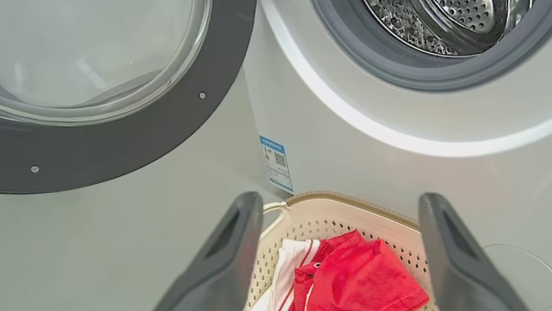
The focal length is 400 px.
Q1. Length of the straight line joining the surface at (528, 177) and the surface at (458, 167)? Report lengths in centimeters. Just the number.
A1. 7.7

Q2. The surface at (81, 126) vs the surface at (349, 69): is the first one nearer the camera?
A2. yes

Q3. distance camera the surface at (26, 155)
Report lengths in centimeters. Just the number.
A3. 43.2

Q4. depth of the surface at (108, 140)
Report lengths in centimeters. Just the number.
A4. 47.2

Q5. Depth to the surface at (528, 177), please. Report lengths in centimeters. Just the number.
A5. 39.5

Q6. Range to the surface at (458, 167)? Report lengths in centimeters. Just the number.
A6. 44.9

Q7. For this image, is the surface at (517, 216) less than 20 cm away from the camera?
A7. no

